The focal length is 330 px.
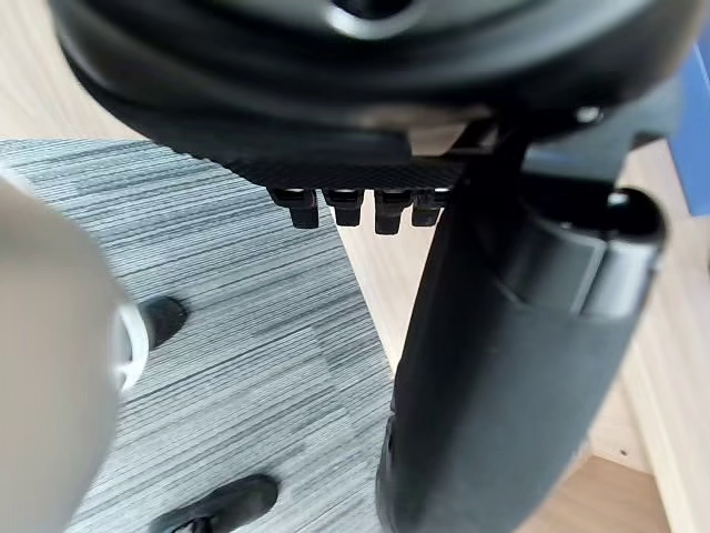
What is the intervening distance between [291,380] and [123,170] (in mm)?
451

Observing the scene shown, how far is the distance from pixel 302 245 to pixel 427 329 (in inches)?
23.84

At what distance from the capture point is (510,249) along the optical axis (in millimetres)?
47

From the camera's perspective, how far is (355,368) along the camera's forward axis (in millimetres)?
660

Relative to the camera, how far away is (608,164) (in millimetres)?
48

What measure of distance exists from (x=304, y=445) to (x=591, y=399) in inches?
25.13

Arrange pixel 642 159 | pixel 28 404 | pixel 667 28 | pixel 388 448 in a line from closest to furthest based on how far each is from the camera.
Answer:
pixel 667 28
pixel 388 448
pixel 28 404
pixel 642 159

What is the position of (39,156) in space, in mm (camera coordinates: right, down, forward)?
(-507, -194, 498)

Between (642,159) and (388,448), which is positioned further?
(642,159)

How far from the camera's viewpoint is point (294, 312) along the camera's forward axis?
625mm

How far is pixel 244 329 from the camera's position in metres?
0.588

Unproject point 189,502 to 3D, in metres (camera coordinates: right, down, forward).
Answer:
(-0.290, 0.352, 0.529)

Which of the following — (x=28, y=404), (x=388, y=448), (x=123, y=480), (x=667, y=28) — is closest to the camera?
(x=667, y=28)

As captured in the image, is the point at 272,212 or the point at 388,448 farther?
the point at 272,212

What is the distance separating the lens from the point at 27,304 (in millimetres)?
126

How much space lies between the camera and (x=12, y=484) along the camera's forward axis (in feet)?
0.379

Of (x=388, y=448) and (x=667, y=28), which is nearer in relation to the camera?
(x=667, y=28)

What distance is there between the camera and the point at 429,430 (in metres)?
0.063

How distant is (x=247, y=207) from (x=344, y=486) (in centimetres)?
55.4

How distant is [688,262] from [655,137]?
1.127 ft

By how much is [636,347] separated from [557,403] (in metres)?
0.271

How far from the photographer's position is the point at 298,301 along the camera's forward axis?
2.070 ft

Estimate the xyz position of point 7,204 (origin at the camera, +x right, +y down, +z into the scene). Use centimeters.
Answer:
(-15.0, -3.2, 13.3)
